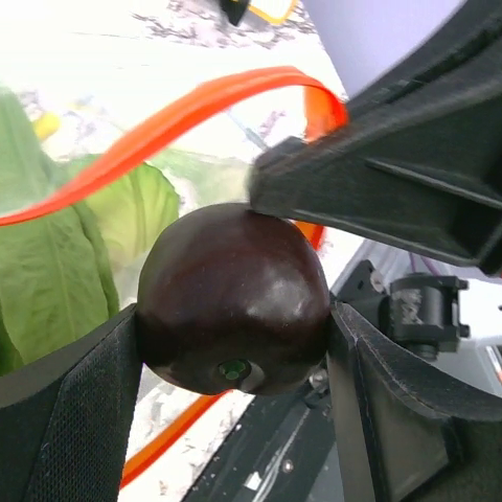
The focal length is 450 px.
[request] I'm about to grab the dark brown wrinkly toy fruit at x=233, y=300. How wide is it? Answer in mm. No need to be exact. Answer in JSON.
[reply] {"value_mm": 54}
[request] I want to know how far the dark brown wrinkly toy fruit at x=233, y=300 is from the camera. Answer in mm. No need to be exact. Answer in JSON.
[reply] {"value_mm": 119}
